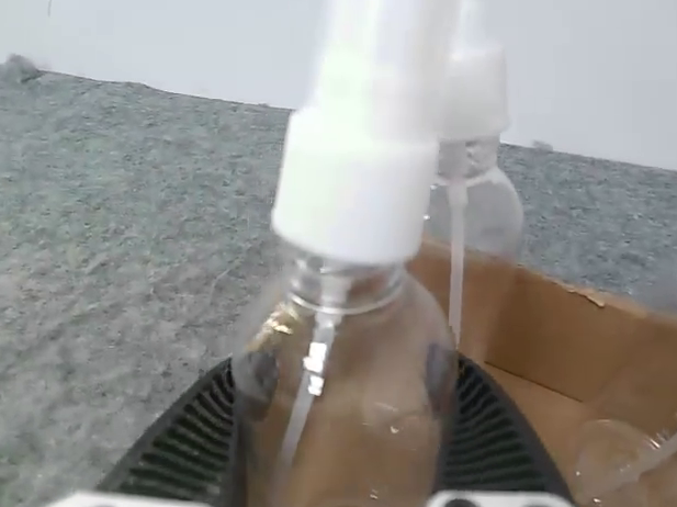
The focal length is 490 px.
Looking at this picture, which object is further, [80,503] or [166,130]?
[166,130]

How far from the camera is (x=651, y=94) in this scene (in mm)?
247

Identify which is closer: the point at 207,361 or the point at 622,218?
the point at 207,361

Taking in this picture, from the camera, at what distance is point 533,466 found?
0.082 m

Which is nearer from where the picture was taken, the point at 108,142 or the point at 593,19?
the point at 593,19

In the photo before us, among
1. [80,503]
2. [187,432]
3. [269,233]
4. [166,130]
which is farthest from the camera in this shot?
[166,130]

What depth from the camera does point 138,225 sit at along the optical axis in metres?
0.246

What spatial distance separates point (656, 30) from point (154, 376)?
10.55 inches

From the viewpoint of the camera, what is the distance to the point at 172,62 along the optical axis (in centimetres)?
31.4

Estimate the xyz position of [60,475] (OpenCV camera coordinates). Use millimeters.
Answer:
(-87, 70, 157)

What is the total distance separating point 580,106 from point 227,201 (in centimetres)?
19.3

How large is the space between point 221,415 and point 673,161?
0.277 meters

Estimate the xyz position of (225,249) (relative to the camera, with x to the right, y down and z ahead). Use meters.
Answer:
(-0.053, -0.002, 0.234)

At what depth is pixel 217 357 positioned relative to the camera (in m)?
0.191

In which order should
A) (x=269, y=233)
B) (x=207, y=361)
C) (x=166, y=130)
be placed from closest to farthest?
1. (x=207, y=361)
2. (x=269, y=233)
3. (x=166, y=130)

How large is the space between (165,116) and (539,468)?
308mm

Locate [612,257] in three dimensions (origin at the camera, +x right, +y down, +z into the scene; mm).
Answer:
(136, 2, 242)

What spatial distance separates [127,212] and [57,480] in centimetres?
13.5

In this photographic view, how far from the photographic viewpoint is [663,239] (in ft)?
0.821

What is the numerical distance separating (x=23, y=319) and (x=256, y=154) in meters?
0.149

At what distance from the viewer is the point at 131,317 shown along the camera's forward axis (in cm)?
20.4

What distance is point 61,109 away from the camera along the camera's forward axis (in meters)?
0.327

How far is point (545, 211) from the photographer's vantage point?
0.863 feet
